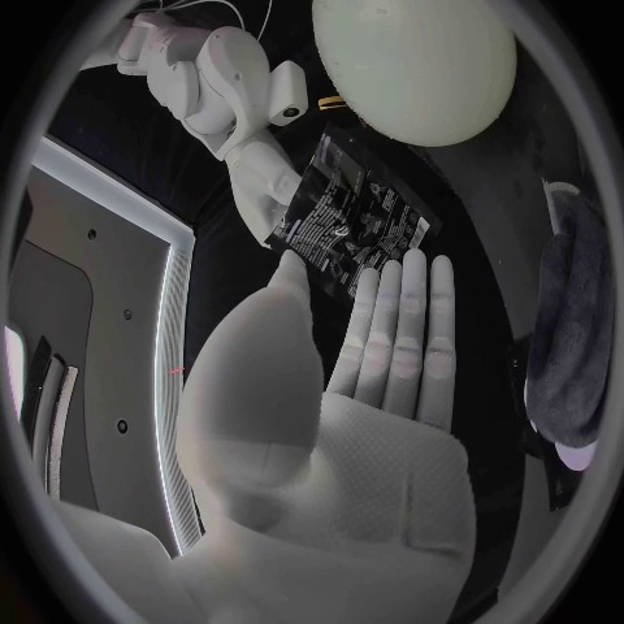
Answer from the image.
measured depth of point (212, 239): 110 centimeters.
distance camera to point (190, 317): 109 centimeters.
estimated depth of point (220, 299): 93 centimeters.
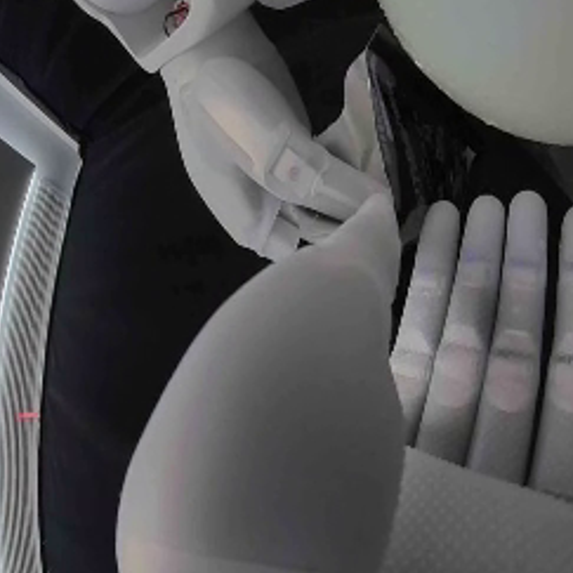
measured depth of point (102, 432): 82 centimeters.
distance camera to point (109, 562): 71 centimeters.
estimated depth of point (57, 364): 102 centimeters.
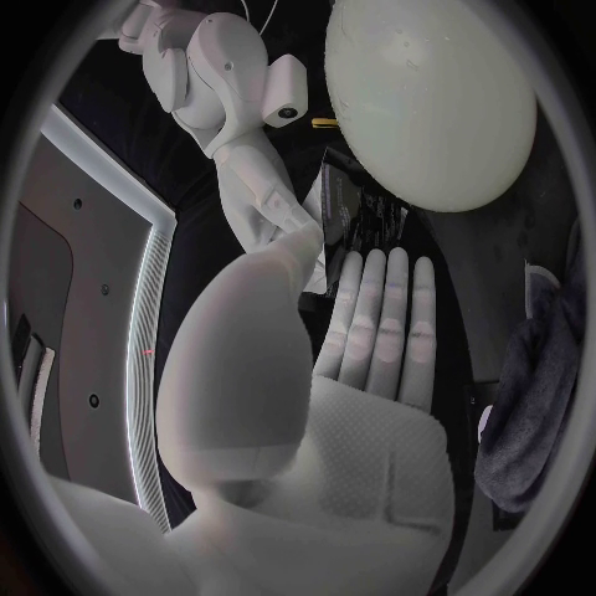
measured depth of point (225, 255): 83 centimeters.
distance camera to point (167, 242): 110 centimeters.
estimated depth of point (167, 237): 111 centimeters.
